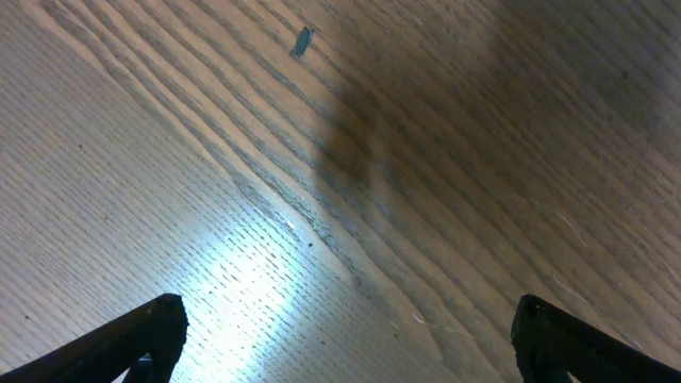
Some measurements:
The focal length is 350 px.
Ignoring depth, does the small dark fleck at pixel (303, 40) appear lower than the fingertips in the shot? No.
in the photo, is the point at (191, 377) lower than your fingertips Yes.
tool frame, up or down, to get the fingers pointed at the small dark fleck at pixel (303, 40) Go up.
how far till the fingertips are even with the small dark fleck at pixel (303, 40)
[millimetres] 108 mm or so.
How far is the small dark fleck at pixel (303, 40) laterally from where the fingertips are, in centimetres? From here, 1.8 cm left.
